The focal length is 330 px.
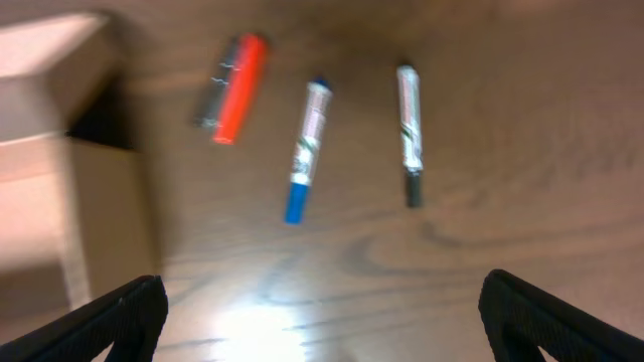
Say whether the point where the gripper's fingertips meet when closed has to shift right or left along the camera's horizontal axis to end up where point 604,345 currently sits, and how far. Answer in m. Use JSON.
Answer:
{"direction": "right", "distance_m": 0.050}

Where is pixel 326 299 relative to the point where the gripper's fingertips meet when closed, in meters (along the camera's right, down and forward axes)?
(0.007, 0.080, 0.218)

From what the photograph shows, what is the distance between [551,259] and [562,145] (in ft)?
0.371

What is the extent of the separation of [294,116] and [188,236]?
15.4 cm

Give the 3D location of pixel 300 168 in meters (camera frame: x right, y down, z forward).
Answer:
(-0.018, -0.011, 0.312)

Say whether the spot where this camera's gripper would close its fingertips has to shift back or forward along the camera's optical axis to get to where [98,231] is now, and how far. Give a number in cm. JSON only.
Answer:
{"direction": "forward", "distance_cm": 14.9}

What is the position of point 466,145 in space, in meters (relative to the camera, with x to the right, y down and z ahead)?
(0.143, -0.033, 0.316)

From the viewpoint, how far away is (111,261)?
25.0 cm

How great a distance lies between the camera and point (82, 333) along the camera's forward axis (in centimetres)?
6.6

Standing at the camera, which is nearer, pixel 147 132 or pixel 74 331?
pixel 74 331

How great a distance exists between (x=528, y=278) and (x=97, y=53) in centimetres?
45.2

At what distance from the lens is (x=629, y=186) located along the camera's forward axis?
0.318 meters

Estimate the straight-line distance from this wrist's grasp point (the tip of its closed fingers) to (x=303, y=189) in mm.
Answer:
218

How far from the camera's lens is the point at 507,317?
0.261ft

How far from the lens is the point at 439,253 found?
0.315 metres

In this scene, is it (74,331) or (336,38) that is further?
(336,38)

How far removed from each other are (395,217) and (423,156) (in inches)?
2.56

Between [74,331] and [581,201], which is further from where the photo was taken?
[581,201]

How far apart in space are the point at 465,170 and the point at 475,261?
0.293ft

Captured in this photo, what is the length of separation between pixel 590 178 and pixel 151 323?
38.9 cm

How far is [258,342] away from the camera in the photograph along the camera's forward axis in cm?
31.1

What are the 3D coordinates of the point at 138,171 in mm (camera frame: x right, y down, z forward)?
(-174, -8, 313)

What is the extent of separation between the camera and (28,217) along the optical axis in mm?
310

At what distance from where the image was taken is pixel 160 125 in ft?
1.028

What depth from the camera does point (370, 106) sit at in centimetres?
31.6
